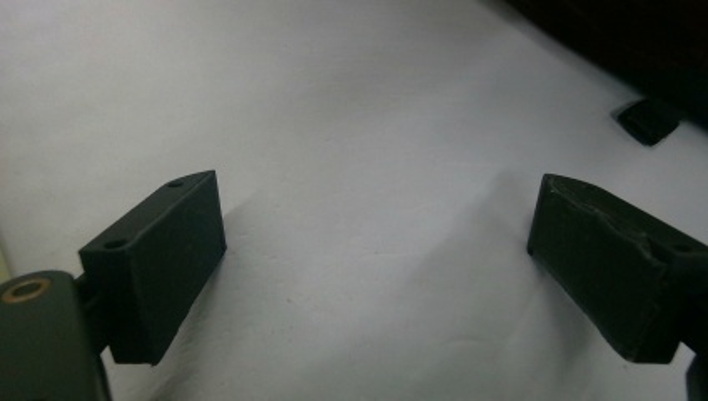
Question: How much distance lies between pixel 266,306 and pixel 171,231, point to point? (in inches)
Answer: 1.4 inches

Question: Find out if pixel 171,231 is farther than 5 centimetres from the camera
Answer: yes

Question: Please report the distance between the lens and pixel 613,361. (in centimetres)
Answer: 9.0 centimetres

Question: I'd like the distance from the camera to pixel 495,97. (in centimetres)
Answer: 12.5 centimetres

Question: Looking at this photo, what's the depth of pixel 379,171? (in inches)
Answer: 4.4 inches

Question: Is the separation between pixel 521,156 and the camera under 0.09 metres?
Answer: no

